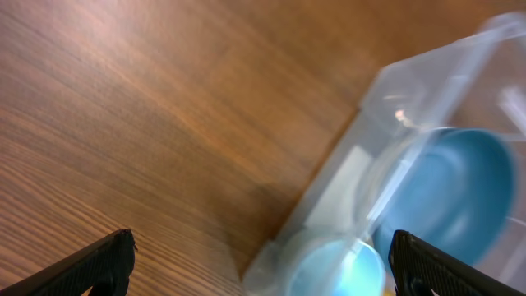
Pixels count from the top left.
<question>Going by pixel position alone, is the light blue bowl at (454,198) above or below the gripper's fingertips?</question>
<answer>above</answer>
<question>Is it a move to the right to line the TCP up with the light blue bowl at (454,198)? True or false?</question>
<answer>true</answer>
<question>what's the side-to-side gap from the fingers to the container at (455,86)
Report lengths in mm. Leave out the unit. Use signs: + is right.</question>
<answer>151</answer>
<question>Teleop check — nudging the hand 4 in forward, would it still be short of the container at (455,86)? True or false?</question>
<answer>true</answer>
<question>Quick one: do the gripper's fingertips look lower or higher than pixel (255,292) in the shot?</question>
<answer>higher</answer>
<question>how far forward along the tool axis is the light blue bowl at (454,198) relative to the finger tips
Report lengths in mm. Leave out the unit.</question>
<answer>223</answer>
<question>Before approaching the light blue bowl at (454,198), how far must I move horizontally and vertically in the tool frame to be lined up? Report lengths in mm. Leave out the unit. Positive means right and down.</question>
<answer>[260, 147]</answer>
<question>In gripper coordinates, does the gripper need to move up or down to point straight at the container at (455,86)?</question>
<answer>up</answer>
